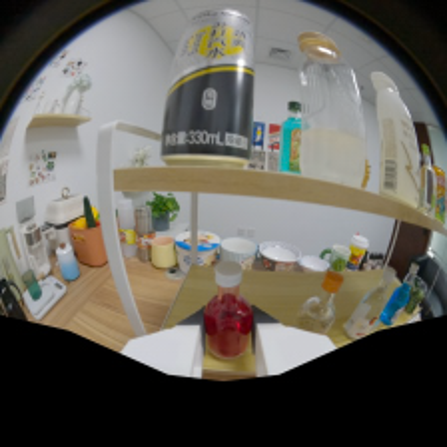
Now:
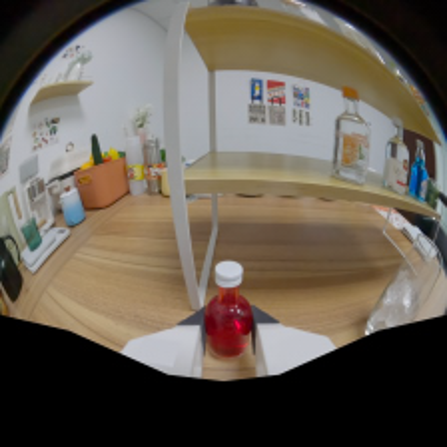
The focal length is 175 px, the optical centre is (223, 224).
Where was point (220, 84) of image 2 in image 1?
hidden
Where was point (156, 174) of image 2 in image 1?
[146, 244]
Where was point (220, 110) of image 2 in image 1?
hidden
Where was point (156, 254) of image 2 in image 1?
hidden
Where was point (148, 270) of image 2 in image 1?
hidden
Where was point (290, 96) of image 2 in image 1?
hidden
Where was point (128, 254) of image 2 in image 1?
[121, 333]
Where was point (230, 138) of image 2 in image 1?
hidden
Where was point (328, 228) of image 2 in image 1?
hidden
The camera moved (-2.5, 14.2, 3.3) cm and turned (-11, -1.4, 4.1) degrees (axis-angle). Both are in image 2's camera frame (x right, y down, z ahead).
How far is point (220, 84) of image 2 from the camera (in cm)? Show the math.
In image 1: hidden, so can't triangulate
Estimated depth ≈ 141.1 cm
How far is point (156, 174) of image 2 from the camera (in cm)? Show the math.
In image 1: (146, 244)
Lens distortion: too large to triangulate
Estimated depth ≈ 53.2 cm
